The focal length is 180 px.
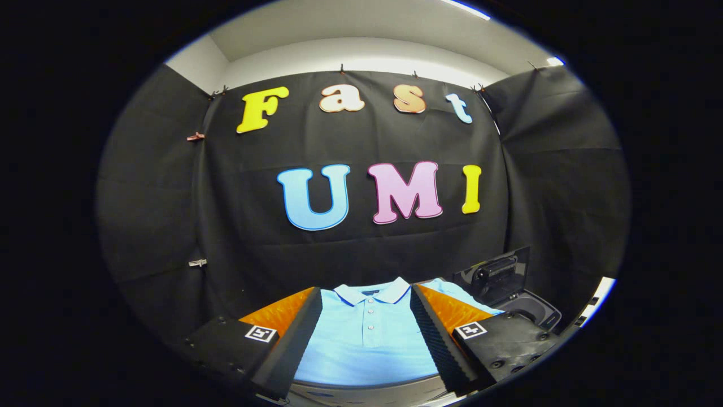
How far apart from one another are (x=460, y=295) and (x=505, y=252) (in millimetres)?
1088

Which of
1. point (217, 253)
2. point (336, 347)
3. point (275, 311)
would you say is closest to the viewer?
point (275, 311)

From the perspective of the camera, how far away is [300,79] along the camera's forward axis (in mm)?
727

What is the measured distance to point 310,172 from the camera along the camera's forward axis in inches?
30.27

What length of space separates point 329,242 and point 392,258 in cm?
31.6

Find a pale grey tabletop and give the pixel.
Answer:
[361,393]

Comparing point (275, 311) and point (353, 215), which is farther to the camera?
point (353, 215)

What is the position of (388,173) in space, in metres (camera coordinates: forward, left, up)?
(0.843, -0.110, 0.201)

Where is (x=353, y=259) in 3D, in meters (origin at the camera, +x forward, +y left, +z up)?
(0.828, 0.053, -0.255)

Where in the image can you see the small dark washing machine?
(528, 310)

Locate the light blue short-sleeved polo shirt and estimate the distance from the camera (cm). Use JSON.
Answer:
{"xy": [367, 340], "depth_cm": 21.5}

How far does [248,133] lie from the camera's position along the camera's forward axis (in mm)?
693

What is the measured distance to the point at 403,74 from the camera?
84.3 cm

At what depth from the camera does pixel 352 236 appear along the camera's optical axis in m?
0.823

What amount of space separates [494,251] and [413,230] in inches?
25.79

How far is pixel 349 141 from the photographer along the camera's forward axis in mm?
801

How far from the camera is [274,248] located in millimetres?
756

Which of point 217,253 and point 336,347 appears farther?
point 217,253

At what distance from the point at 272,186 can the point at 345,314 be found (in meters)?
0.674

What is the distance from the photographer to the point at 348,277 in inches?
32.54
